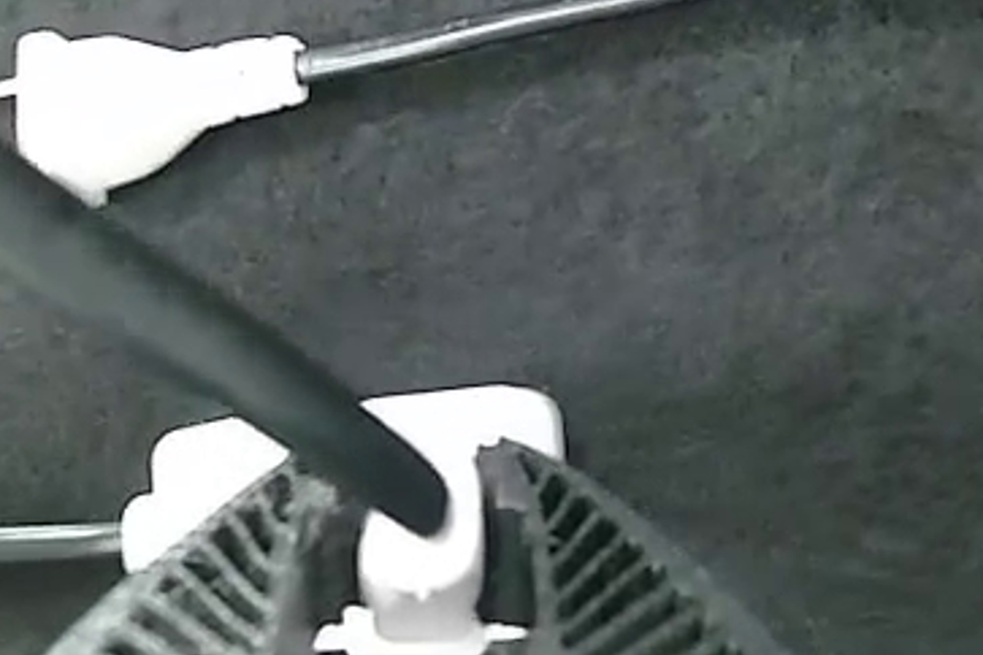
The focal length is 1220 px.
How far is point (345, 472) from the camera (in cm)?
10.1
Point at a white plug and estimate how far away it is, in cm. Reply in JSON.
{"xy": [109, 106], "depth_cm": 16.7}
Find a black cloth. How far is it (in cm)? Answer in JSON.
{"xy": [951, 293], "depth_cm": 14.5}
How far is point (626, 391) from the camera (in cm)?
15.3
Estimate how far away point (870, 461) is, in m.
0.146
